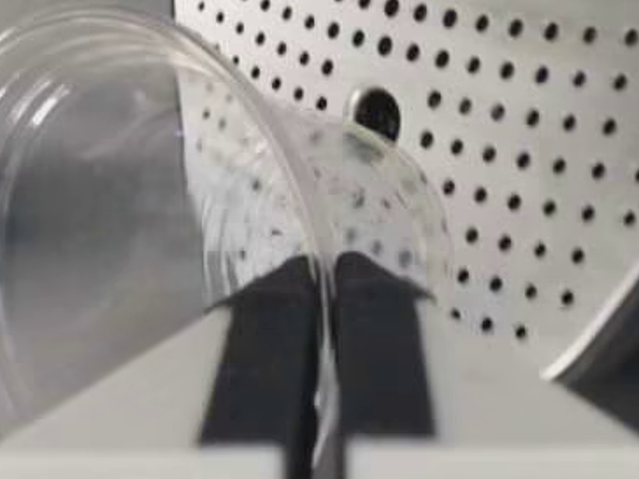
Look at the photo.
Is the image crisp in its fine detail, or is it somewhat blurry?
Somewhat blurry
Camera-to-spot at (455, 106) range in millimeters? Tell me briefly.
Approximately 243 mm.
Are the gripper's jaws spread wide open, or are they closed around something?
Closed around something
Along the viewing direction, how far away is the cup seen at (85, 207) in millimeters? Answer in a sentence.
It's about 195 mm away.
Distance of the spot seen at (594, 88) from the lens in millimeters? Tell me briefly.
218 mm, roughly.
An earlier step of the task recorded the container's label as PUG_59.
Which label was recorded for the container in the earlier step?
PUG_59
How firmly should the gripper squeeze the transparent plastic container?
Gently, to avoid deforming it
